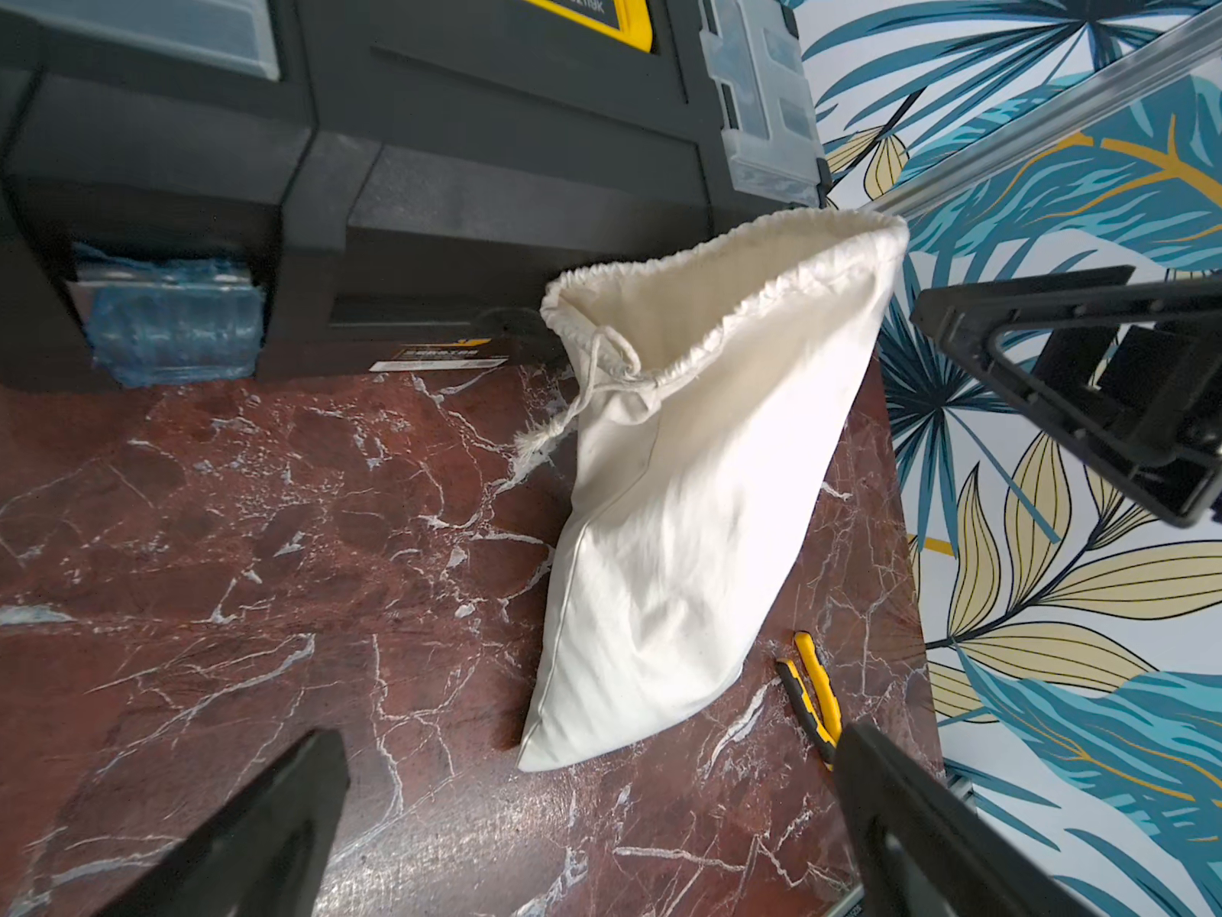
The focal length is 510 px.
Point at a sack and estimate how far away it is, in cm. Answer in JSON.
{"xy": [719, 341], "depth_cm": 20.4}
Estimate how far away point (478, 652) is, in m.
0.33
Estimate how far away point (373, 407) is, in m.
0.31
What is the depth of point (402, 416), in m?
0.32
